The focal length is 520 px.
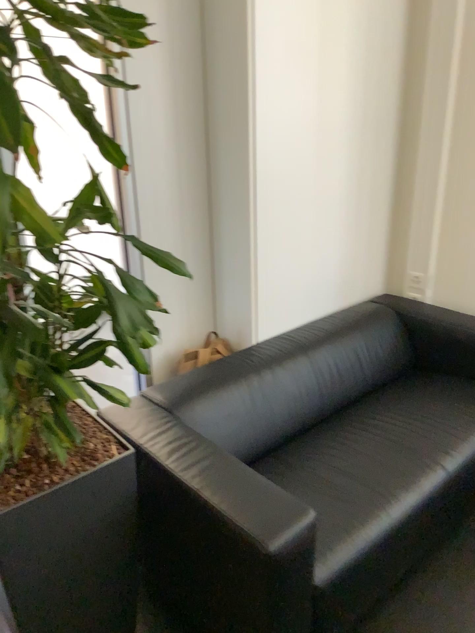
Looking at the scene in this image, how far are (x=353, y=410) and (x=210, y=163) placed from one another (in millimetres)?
1212

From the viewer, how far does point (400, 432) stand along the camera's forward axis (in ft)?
6.63

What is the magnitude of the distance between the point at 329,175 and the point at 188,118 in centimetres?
73

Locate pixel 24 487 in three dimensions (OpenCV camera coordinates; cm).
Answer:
(-53, 44, 131)

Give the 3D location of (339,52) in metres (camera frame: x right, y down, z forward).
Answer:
(0.45, -1.13, 2.30)

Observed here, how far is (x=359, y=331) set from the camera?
2496mm

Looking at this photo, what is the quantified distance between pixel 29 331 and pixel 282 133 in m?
1.42

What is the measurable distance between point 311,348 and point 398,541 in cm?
83

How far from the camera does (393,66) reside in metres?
2.62

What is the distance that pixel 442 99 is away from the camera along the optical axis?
95.8 inches

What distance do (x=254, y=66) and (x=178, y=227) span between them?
27.5 inches

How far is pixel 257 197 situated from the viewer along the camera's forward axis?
2.16m

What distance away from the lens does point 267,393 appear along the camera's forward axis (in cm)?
208

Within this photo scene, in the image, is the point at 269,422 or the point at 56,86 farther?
the point at 269,422

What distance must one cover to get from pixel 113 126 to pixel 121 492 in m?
1.28

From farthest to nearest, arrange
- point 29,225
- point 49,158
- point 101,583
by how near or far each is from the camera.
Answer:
point 49,158 > point 101,583 > point 29,225

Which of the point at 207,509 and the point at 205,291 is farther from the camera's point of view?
the point at 205,291

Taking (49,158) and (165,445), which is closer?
(165,445)

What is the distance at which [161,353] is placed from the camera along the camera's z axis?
236 cm

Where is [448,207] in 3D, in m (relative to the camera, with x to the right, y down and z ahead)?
(1.02, -0.49, 2.53)

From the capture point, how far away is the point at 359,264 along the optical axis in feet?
9.30

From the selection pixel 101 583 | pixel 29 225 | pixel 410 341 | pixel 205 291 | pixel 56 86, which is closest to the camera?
pixel 29 225

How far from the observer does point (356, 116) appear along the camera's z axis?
2.51 m
